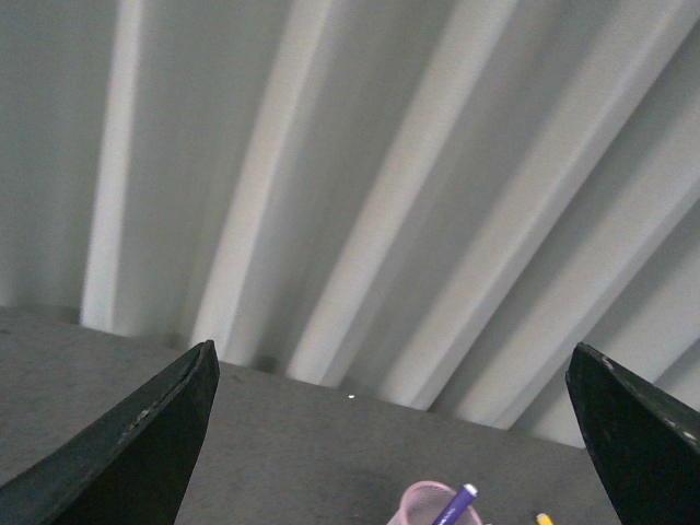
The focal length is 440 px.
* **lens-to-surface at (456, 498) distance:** 0.428 m
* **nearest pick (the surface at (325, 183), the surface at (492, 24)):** The surface at (492, 24)
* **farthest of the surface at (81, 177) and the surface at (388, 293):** The surface at (388, 293)
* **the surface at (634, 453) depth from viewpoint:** 0.079 m
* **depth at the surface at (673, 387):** 0.712 m
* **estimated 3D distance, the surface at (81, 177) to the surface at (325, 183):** 0.278 m
